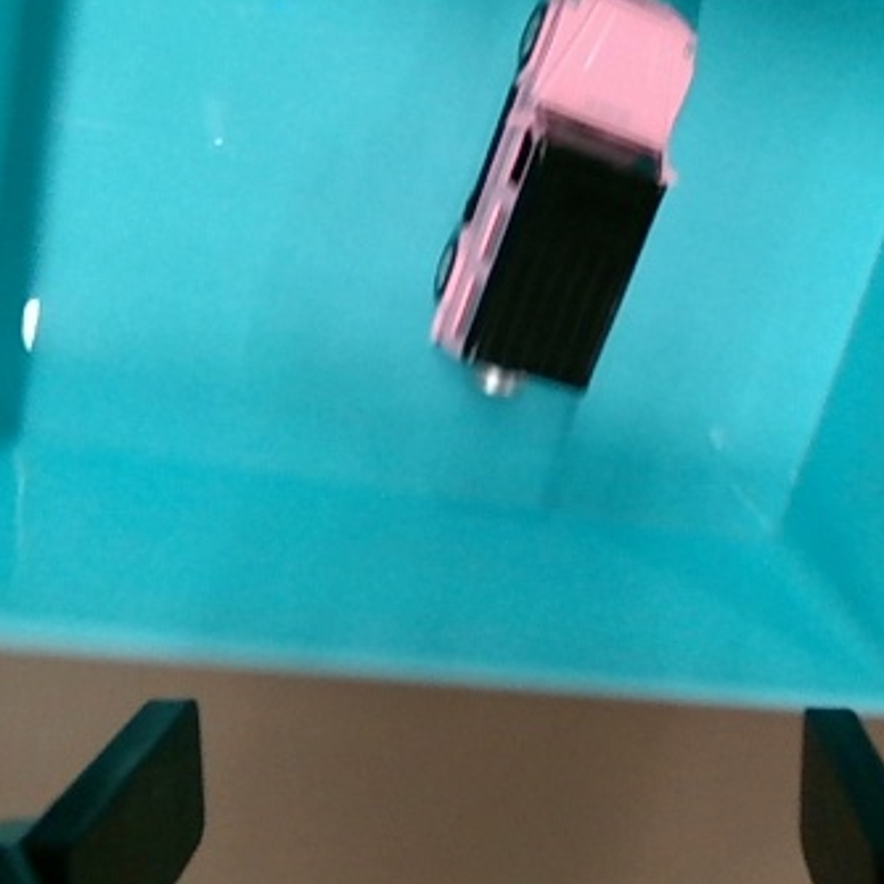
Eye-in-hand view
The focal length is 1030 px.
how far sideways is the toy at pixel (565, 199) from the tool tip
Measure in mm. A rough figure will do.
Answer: Just about 8 millimetres right.
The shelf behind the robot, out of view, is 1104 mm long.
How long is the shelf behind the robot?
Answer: 1104 mm
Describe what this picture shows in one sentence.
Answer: A pink toy vehicle with a black top lies inside a glossy teal container, with two dark gripper fingers at the lower corners of the view.
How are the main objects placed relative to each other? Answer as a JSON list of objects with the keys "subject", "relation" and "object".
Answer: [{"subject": "toy car", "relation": "in", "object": "teal bin"}, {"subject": "brown surface", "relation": "next to", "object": "teal bin"}]
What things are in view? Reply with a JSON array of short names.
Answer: ["pink and black toy car", "teal bin", "brown surface", "dark gripper fingers"]
